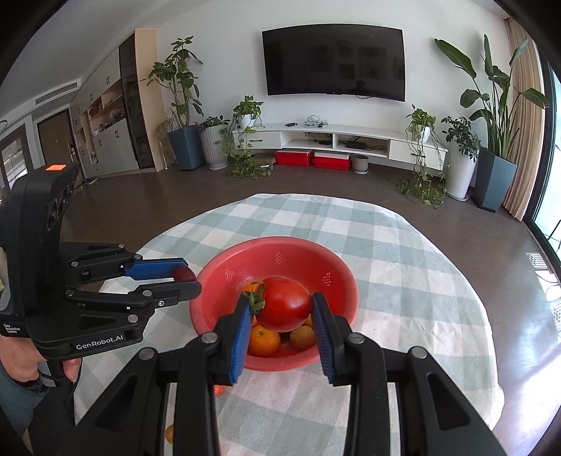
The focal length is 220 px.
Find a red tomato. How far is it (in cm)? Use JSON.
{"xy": [287, 309], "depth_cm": 10.4}
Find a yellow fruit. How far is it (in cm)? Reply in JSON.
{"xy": [302, 337], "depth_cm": 22.2}
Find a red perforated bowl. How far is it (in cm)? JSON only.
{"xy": [301, 260], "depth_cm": 31.0}
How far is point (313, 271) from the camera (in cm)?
30.0
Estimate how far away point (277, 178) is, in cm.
188.5
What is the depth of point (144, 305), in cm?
11.7
